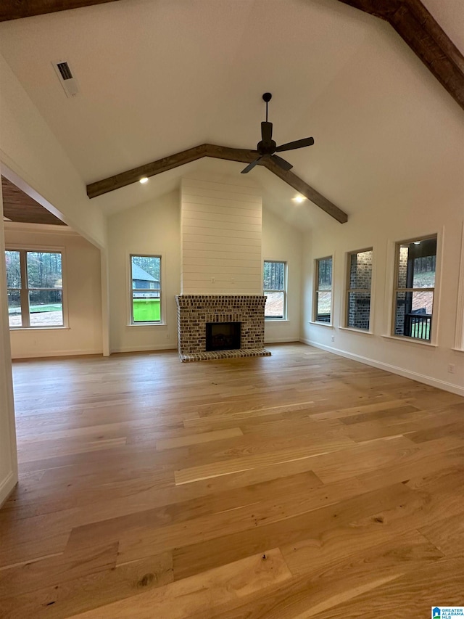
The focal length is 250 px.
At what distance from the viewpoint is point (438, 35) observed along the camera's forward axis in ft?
7.59

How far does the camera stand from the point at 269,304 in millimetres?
6832

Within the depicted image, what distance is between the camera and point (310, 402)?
123 inches

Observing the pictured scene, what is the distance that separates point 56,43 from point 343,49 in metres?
2.73

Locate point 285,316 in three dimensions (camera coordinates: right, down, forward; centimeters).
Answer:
(146, 20, 694)

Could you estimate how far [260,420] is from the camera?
2.69m

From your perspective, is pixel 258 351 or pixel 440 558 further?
pixel 258 351

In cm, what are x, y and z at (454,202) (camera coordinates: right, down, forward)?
(302, -144, 344)

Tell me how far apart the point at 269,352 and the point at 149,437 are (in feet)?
11.7

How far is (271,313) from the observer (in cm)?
686

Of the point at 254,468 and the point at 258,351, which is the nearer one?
the point at 254,468

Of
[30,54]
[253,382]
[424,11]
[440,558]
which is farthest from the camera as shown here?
[253,382]

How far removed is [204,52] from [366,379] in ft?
15.0

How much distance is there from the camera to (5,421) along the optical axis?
173 cm

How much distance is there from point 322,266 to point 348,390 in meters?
3.65

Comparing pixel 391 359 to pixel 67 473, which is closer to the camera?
pixel 67 473

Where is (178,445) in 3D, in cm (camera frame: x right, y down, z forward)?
(-47, 121, 226)

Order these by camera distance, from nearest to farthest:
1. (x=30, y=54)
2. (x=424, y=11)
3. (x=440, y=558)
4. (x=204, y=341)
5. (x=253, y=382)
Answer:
1. (x=440, y=558)
2. (x=30, y=54)
3. (x=424, y=11)
4. (x=253, y=382)
5. (x=204, y=341)

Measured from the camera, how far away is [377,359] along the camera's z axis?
466 cm

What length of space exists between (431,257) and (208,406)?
420 cm

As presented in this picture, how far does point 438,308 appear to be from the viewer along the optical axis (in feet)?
11.9

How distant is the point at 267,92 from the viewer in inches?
125

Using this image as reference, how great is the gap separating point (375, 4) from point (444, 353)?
3979mm
